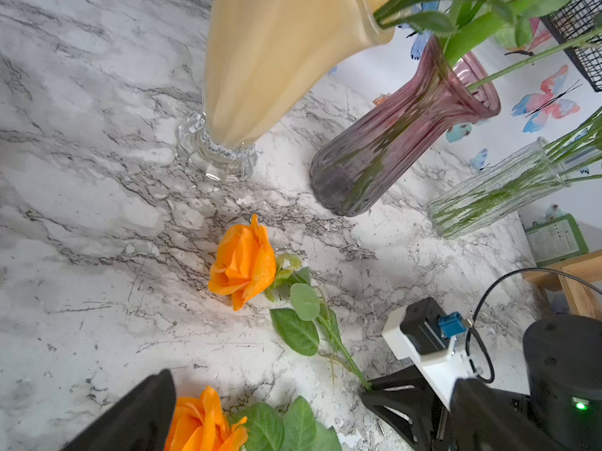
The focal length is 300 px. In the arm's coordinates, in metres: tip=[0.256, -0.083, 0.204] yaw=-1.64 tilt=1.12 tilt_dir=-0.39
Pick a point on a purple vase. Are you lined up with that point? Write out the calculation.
Purple vase: pixel (365, 158)
Where the gripper would land if lowered vertically: (190, 404)
Gap right in the picture ≈ 0.135 m
Gap up in the picture ≈ 0.230 m
Picture right, in the arm's axes = (cos(yaw), sin(yaw)) = (cos(-1.64), sin(-1.64)) = (-0.069, -0.998)
Picture up, in the arm's axes = (-sin(yaw), cos(yaw)) = (0.998, -0.069)
Move = gap right × picture right + gap up × picture up = 0.135 × (-0.069, -0.998) + 0.230 × (0.998, -0.069) = (0.220, -0.151) m
Goal = tip + move = (0.256, -0.083) + (0.220, -0.151) = (0.476, -0.234) m
Distance to move = √(0.220² + (-0.151)²) = 0.267 m
Lined up (within 0.02 m)? 0.267 ≥ 0.02, so no
